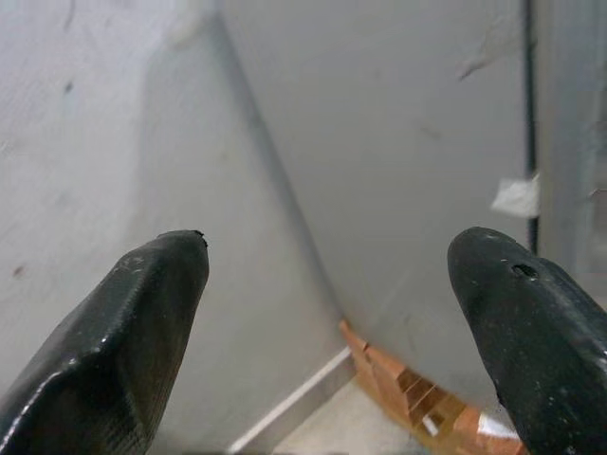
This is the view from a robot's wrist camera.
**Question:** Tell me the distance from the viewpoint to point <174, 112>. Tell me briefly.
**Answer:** Close to 23 inches.

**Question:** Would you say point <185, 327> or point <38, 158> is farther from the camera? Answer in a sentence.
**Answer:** The farther one is point <38, 158>.

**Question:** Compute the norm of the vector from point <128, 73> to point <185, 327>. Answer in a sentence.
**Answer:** It comes to 22 inches.

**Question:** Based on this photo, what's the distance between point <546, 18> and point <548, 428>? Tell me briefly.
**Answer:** Around 11 inches.

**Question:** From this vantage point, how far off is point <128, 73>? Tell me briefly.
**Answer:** Maybe 21 inches.

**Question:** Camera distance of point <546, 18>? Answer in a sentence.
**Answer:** I'd estimate 10 inches.

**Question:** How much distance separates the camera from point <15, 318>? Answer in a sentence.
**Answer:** Point <15, 318> sits about 22 inches away.

